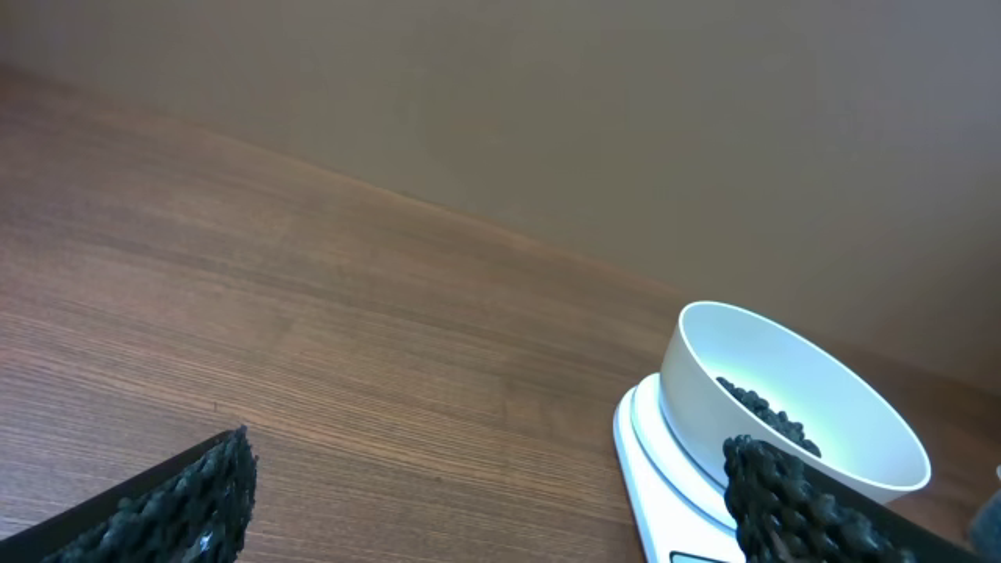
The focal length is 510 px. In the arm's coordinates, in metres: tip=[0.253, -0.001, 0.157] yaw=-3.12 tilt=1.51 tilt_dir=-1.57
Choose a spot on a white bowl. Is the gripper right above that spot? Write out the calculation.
White bowl: at (731, 344)
Spot straight below the gripper: below the image
Error right in the image: about 0.228 m
Error up in the image: about 0.260 m
Image right, in the arm's axes = (cos(yaw), sin(yaw)) = (cos(-3.12), sin(-3.12)) = (-1.000, -0.022)
Image up, in the arm's axes = (-sin(yaw), cos(yaw)) = (0.022, -1.000)
Move = error right * image right + error up * image up = 0.228 * (-1.000, -0.022) + 0.260 * (0.022, -1.000) = (-0.222, -0.265) m
Target = tip + move = (0.253, -0.001) + (-0.222, -0.265) = (0.031, -0.266) m
Distance to move = sqrt((-0.222)^2 + (-0.265)^2) = 0.346 m
Lined up (within 0.02 m)? 0.346 >= 0.02, so no
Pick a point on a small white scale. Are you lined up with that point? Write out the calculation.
Small white scale: at (685, 524)
Spot straight below the gripper: below the image
Error right in the image: about 0.170 m
Error up in the image: about 0.122 m
Image right, in the arm's axes = (cos(yaw), sin(yaw)) = (cos(-3.12), sin(-3.12)) = (-1.000, -0.022)
Image up, in the arm's axes = (-sin(yaw), cos(yaw)) = (0.022, -1.000)
Move = error right * image right + error up * image up = 0.170 * (-1.000, -0.022) + 0.122 * (0.022, -1.000) = (-0.167, -0.126) m
Target = tip + move = (0.253, -0.001) + (-0.167, -0.126) = (0.086, -0.127) m
Distance to move = sqrt((-0.167)^2 + (-0.126)^2) = 0.209 m
Lined up (within 0.02 m)? 0.209 >= 0.02, so no
